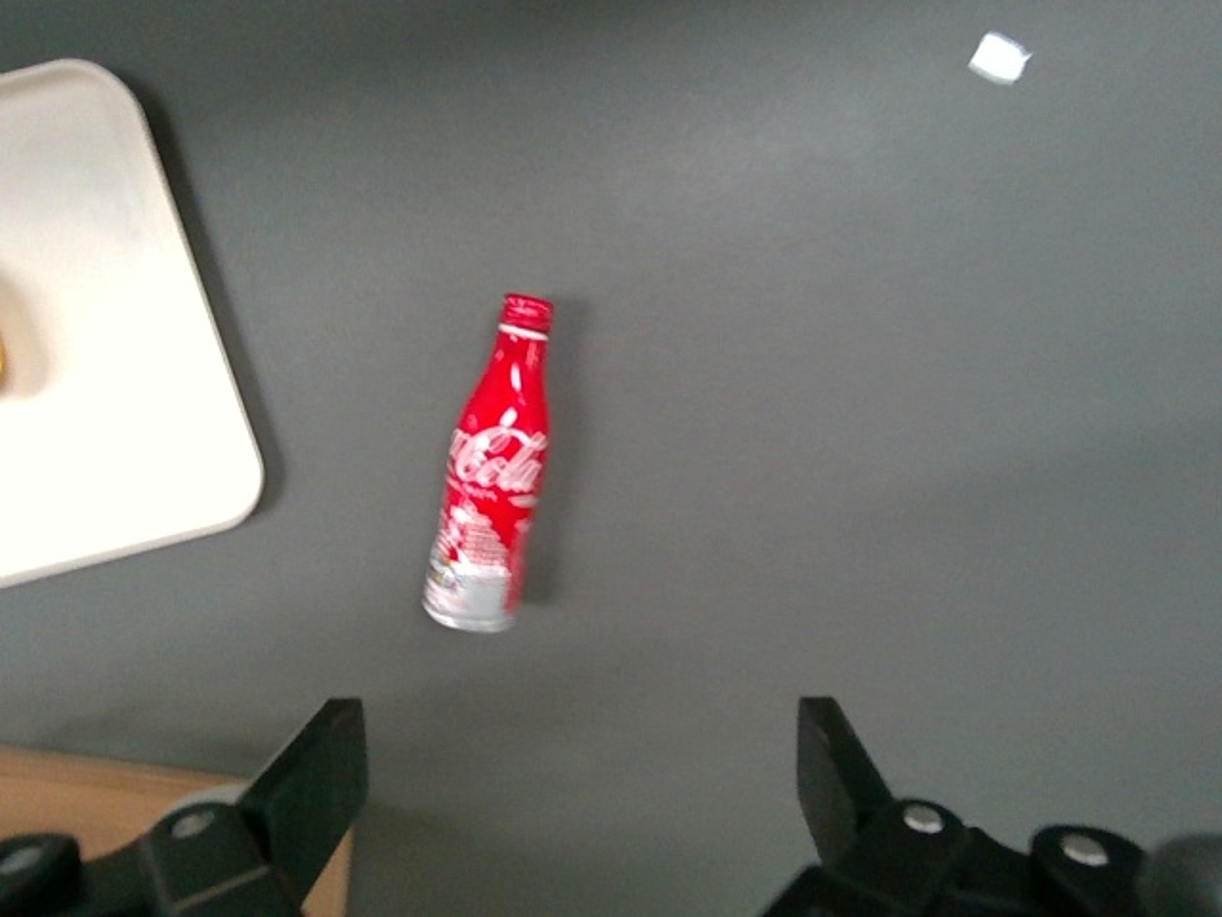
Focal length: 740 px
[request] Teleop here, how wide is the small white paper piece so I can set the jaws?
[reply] It's about 2.8 centimeters across.
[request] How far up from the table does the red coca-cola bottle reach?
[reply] It's 5.0 centimeters tall.
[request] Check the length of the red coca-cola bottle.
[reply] I'd guess 18.6 centimeters.
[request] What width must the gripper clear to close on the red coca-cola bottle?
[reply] Something like 5.1 centimeters.
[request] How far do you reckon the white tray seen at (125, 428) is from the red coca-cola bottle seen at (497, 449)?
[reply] roughly 22.8 centimeters
